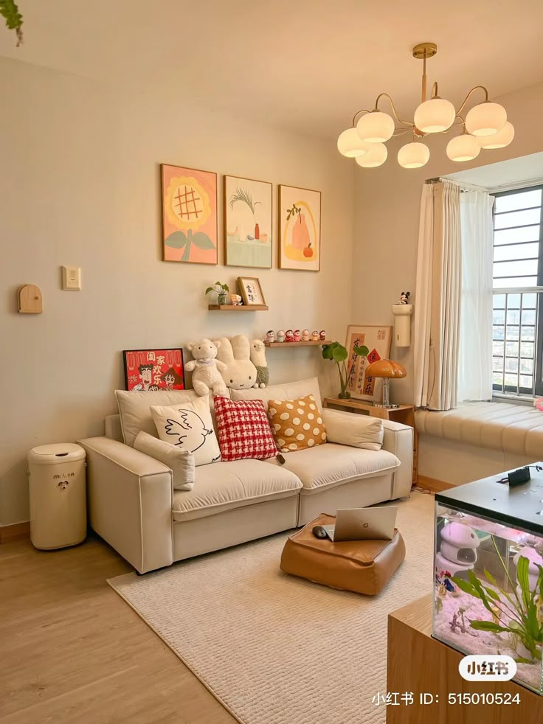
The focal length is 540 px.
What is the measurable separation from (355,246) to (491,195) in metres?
1.15

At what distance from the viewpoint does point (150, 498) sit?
2580mm

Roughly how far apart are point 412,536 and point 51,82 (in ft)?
11.1

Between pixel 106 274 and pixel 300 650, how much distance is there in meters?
2.41

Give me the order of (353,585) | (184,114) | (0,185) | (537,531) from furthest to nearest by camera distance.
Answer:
(184,114) → (0,185) → (353,585) → (537,531)

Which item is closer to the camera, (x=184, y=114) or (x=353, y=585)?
(x=353, y=585)

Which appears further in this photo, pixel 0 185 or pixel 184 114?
pixel 184 114

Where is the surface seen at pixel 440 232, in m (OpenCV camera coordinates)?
(1.24, -0.95, 3.93)

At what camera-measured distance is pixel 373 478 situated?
3.54 meters

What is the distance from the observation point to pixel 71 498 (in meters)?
3.00

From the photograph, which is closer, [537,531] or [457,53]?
[537,531]

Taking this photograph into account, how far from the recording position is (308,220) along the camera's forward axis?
433 cm

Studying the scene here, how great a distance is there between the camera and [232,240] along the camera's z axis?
12.8 feet

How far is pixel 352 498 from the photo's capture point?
3.42 m

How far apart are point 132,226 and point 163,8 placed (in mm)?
1313

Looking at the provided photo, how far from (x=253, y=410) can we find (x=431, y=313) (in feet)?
5.12

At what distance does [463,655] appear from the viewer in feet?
4.04

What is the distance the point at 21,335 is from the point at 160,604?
171 centimetres

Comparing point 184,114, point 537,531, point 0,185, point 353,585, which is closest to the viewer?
point 537,531

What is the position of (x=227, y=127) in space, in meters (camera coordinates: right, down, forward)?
(-0.31, -1.67, 3.83)

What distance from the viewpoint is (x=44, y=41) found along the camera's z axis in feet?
9.09

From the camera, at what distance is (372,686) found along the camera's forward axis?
6.24ft

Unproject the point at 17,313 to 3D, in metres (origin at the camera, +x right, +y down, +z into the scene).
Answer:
(-1.47, -0.28, 3.09)
